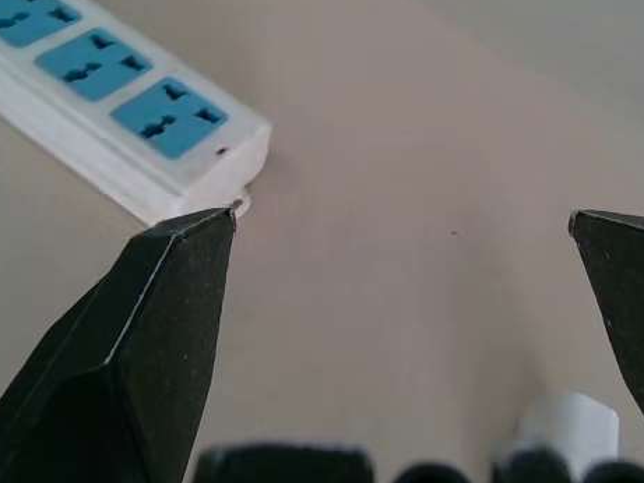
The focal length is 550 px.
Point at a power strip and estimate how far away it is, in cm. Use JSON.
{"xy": [166, 144], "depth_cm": 21.1}
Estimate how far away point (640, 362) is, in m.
0.080
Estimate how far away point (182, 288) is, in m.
0.076
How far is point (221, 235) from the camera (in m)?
0.096
